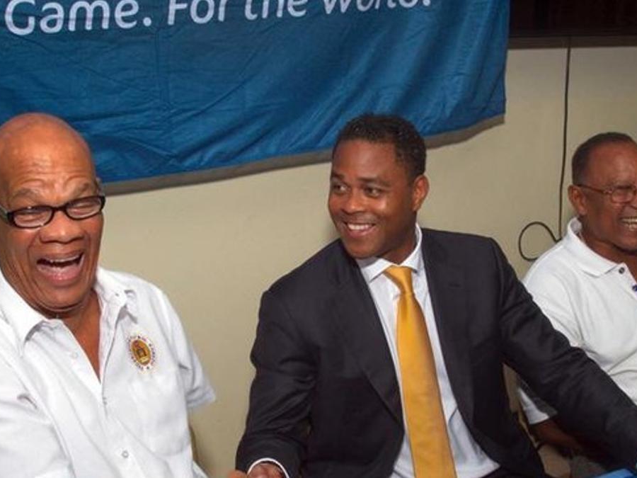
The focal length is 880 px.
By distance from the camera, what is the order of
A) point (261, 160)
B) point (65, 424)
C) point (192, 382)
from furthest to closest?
1. point (261, 160)
2. point (192, 382)
3. point (65, 424)

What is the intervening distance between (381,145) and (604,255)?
2.51 feet

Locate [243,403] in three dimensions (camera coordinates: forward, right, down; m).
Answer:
(2.84, -0.24, 0.53)

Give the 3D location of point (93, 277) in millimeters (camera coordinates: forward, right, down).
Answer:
(1740, -447, 76)

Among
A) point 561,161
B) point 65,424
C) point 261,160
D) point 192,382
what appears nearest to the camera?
point 65,424

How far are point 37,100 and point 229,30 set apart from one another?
56 centimetres

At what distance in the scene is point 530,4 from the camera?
302cm

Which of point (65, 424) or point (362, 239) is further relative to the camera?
point (362, 239)

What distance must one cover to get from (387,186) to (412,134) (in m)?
0.17

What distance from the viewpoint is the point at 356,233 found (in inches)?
79.6

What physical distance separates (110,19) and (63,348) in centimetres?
93

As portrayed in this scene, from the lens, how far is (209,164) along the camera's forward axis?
7.98 ft

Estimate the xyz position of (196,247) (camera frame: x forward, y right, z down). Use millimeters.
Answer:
(2623, -365, 25)

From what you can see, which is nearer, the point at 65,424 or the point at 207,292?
the point at 65,424

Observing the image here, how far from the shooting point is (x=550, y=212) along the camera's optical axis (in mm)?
3413

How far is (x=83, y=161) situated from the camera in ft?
5.36

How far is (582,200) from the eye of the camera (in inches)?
95.6

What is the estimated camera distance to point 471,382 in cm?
206

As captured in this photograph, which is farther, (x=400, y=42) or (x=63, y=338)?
(x=400, y=42)

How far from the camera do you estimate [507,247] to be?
334 cm

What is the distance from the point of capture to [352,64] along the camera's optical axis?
2615 millimetres

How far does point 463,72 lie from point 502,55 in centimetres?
19

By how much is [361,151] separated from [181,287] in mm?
865
